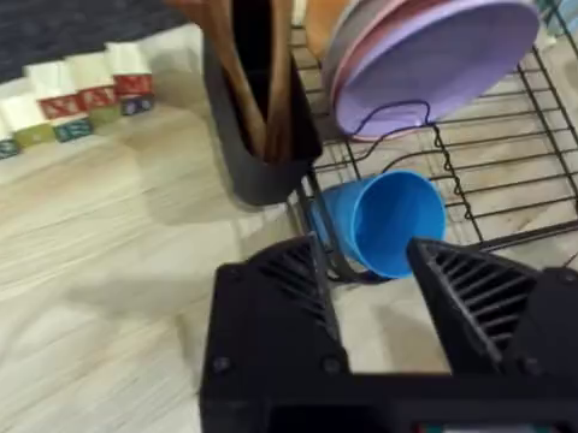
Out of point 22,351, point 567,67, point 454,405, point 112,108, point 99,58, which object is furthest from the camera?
point 567,67

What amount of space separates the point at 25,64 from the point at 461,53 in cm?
38.9

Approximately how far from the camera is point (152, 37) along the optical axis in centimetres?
43.9

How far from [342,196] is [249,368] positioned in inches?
8.63

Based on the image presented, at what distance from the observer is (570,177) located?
0.537 m

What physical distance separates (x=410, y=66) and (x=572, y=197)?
0.910 ft

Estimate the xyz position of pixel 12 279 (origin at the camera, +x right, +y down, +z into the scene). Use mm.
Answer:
(-216, 49, 331)

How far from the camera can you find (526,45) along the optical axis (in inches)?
15.36

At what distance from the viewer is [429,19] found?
0.315 metres

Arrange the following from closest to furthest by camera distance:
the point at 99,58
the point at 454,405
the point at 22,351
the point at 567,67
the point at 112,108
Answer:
the point at 454,405
the point at 22,351
the point at 99,58
the point at 112,108
the point at 567,67

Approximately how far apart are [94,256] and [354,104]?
0.270m

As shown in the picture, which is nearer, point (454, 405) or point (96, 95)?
point (454, 405)

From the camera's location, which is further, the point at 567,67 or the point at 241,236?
the point at 567,67

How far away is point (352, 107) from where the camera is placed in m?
0.421

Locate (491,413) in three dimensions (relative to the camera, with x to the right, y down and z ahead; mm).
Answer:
(43, 42, 96)

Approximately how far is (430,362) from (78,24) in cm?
43.7

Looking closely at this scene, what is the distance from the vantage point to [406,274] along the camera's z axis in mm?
313

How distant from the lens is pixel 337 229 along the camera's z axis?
1.043 feet

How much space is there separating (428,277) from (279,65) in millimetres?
197

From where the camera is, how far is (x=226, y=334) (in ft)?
0.412

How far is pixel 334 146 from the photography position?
18.01 inches

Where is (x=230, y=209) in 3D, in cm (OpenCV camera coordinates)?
(-5.4, -0.6, 40.3)
